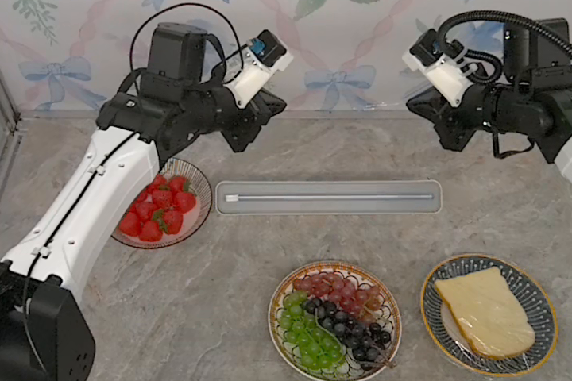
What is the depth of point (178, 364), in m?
0.908
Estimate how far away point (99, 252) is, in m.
0.550
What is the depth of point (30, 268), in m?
0.491
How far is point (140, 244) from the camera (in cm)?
101.9
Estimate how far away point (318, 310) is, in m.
0.912
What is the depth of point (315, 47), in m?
1.141
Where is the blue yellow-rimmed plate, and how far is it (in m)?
(485, 311), 0.917 m
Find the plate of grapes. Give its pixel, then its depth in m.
(330, 323), 0.896 m
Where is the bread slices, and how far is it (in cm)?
(495, 321), 90.3 cm
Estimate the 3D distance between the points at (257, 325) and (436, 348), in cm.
27.5
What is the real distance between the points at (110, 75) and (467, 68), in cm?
73.7
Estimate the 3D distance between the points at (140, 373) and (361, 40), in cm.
71.4
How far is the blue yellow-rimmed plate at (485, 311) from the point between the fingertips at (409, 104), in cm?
35.3
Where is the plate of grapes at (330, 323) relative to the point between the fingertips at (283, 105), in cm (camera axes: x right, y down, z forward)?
7.4, 32.0, 7.4
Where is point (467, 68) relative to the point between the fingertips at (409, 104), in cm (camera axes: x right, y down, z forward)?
3.6, -2.7, -12.7
